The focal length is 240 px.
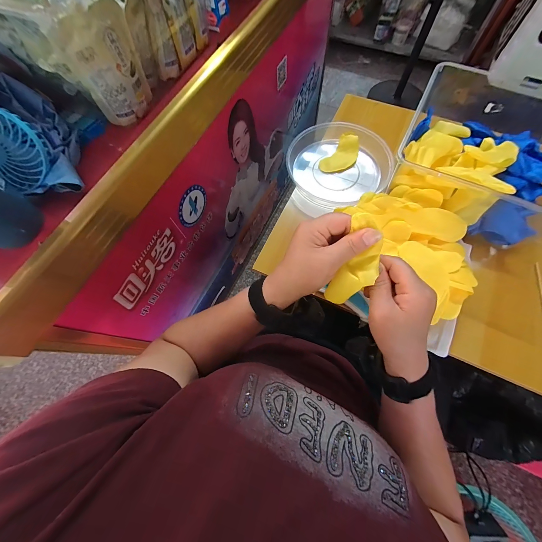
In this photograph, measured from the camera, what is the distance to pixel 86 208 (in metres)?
0.30

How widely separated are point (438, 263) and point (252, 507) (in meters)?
0.42

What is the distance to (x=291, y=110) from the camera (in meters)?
0.78

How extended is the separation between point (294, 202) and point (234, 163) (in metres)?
0.18

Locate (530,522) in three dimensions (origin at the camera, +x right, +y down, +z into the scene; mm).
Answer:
(730, 705, 678)

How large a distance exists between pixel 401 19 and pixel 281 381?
5.785 ft

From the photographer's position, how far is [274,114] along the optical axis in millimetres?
682

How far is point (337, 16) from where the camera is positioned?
134.8cm

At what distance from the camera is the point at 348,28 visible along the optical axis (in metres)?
1.38

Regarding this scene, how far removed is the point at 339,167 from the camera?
1.889 feet

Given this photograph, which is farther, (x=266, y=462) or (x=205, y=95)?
(x=205, y=95)

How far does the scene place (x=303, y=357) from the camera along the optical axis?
14.60 inches

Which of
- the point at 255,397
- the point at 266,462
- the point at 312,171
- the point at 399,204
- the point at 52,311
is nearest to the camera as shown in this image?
the point at 266,462

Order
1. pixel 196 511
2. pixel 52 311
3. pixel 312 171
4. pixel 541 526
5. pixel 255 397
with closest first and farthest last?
pixel 196 511 < pixel 255 397 < pixel 52 311 < pixel 312 171 < pixel 541 526

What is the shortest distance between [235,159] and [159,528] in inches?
24.30

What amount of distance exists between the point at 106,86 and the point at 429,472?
0.62 meters

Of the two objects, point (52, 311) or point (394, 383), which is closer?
point (394, 383)

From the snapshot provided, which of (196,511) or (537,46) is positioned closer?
(196,511)

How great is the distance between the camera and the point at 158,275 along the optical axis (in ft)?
1.64

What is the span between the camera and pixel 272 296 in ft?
0.93

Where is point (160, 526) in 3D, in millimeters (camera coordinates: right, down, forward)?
(-68, 158, 149)

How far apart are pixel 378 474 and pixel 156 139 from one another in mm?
480

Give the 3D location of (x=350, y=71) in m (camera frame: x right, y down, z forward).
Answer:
(0.440, -1.107, 1.340)
